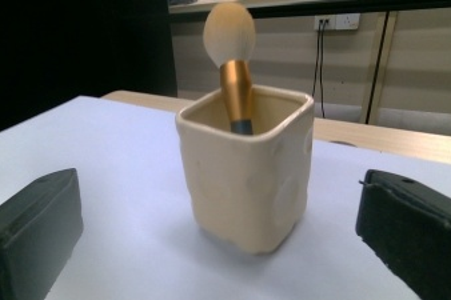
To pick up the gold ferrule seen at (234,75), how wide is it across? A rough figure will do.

Roughly 2 cm.

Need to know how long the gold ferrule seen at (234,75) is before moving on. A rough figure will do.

Roughly 5 cm.

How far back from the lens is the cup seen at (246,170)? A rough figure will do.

Roughly 18 cm.

